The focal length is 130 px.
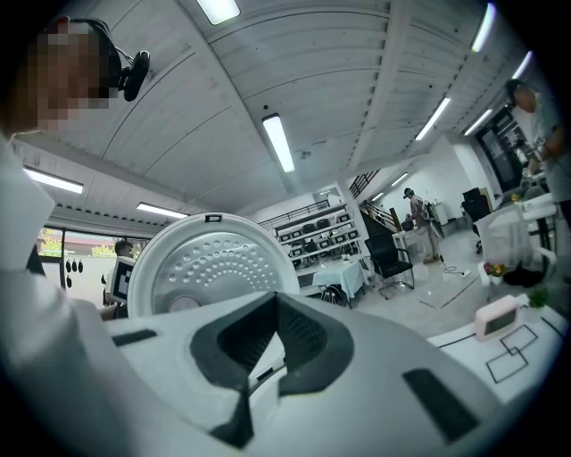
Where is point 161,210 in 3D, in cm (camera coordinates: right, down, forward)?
(-225.8, -34.5, 213.2)

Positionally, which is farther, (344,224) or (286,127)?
(344,224)

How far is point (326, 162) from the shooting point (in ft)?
9.308

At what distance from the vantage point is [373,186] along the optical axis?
4384 millimetres

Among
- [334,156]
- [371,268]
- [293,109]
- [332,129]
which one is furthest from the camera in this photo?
[334,156]

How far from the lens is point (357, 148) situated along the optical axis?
244.6 centimetres

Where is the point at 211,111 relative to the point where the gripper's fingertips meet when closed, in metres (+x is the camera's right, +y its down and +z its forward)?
(-0.750, -1.387, 1.050)

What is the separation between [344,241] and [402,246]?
4.381 feet

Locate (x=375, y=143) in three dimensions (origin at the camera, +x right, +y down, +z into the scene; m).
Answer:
(2.205, -1.931, 2.384)

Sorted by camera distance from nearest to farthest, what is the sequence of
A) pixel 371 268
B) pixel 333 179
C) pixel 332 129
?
pixel 332 129, pixel 371 268, pixel 333 179

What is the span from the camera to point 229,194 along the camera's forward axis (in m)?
3.060

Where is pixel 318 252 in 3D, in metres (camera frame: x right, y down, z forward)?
(0.886, 0.541, 2.917)

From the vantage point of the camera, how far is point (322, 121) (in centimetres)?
172.2

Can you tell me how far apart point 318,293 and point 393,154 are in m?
4.295

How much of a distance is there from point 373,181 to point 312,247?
3828 mm

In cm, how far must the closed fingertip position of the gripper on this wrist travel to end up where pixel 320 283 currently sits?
240.5

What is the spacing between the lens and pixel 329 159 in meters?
2.770

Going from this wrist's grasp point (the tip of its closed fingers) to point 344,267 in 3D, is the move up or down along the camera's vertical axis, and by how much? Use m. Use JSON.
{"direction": "down", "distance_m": 0.586}

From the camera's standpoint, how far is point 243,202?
11.946ft

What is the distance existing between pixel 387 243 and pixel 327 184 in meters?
2.098

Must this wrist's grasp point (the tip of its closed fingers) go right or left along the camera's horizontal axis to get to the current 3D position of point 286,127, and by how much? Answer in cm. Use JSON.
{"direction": "right", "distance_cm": 13.2}

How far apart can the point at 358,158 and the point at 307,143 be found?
145.2 centimetres

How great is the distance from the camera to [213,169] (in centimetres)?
210.3

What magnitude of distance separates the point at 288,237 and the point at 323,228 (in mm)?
822

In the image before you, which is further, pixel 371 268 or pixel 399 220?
pixel 399 220

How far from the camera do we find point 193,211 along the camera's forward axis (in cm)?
335.4

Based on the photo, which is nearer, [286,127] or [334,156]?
[286,127]
